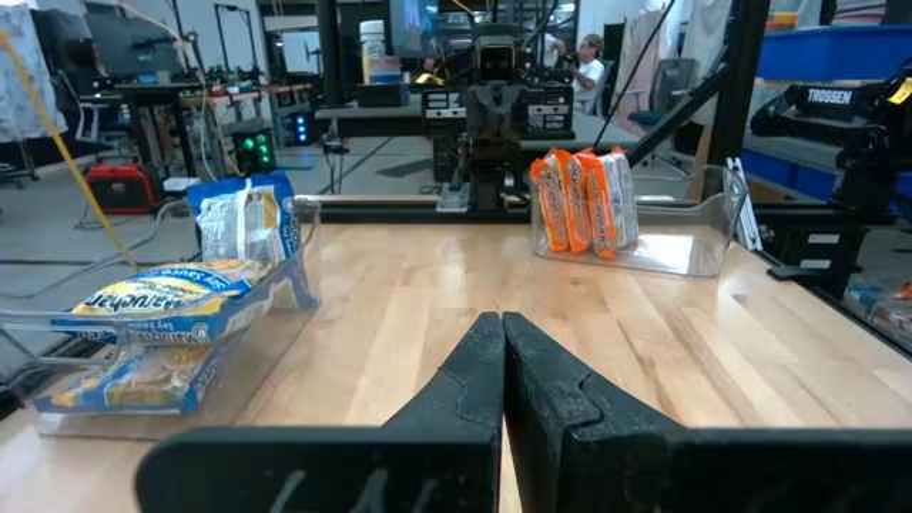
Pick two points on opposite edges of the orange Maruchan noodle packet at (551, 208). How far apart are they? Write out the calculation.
Actual size ≈ 12.2 cm
Edge pixels: (542, 160), (560, 251)
Apparent size = √((560 − 542)² + (251 − 160)²) = 93 px
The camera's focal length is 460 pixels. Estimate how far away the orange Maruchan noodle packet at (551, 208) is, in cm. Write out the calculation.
Distance = focal length × actual size ÷ apparent size = 460 × 12.2 ÷ 93 = 60.3 cm
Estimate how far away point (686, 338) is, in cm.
42.6
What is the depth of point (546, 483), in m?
0.069
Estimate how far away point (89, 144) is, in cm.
455.5
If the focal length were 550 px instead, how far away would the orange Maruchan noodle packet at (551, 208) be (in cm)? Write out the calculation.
Distance = focal length × actual size ÷ apparent size = 550 × 12.2 ÷ 93 = 72.2 cm
